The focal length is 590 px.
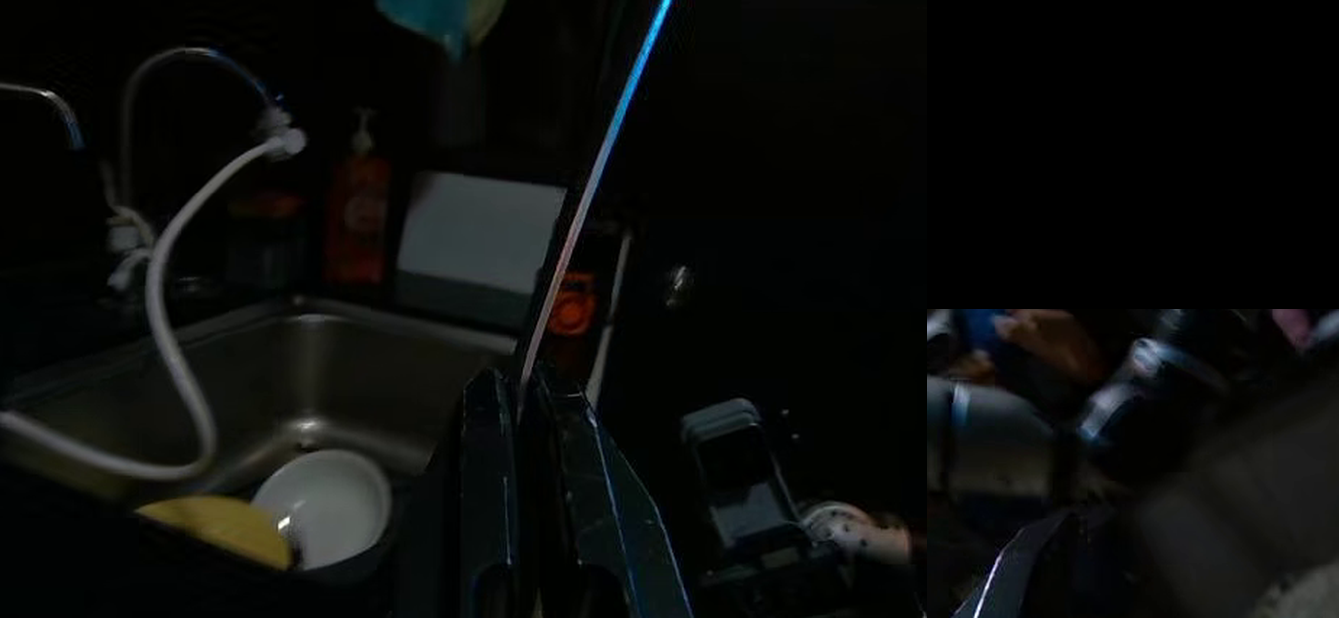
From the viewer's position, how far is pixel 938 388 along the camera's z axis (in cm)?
36.2

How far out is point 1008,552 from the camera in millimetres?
90

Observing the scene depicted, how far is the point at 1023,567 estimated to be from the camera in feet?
0.282

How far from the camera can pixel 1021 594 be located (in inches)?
3.18

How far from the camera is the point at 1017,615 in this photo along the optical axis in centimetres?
7.7

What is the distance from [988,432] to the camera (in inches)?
14.17

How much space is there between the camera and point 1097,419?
376 millimetres

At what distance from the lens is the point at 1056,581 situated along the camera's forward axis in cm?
9.2
